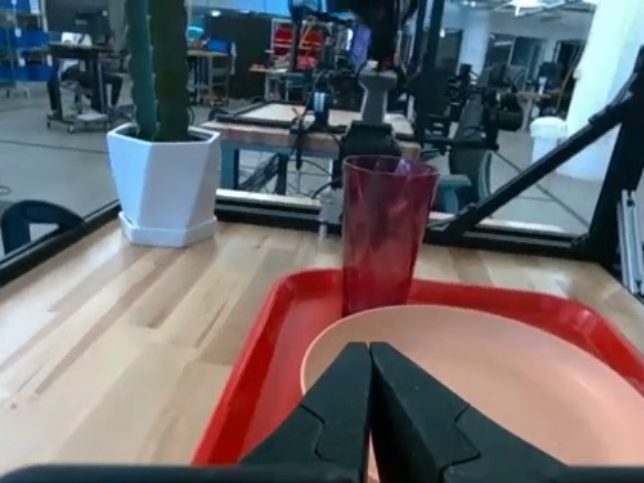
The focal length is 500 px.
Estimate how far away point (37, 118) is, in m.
5.136
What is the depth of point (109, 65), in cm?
501.5
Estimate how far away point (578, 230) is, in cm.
84.1
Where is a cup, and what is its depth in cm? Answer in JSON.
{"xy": [390, 183], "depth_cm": 43.2}
